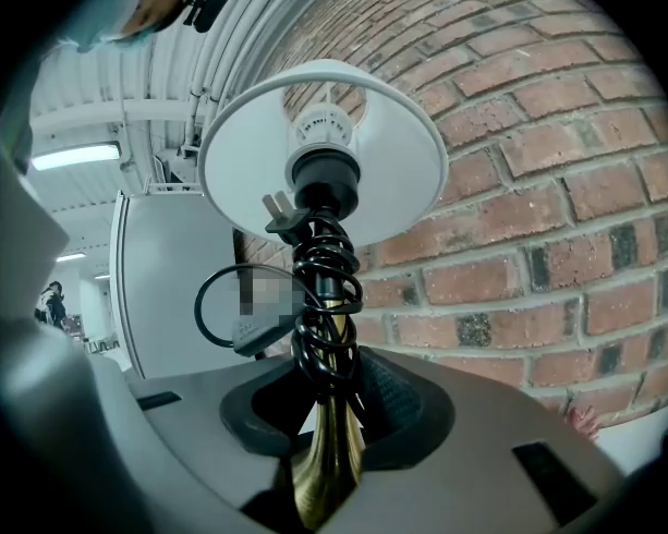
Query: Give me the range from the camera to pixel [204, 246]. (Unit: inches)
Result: It's roughly 24.6 in from the lens.
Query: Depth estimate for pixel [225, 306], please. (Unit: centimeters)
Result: Approximately 64.1 cm.
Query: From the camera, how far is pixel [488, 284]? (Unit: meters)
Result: I'd estimate 0.135 m.
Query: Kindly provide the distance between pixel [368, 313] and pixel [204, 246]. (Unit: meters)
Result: Around 0.752 m, point to point.
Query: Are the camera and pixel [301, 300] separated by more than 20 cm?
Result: No
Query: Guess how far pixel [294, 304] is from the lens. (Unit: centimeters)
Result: Approximately 9.4 cm.
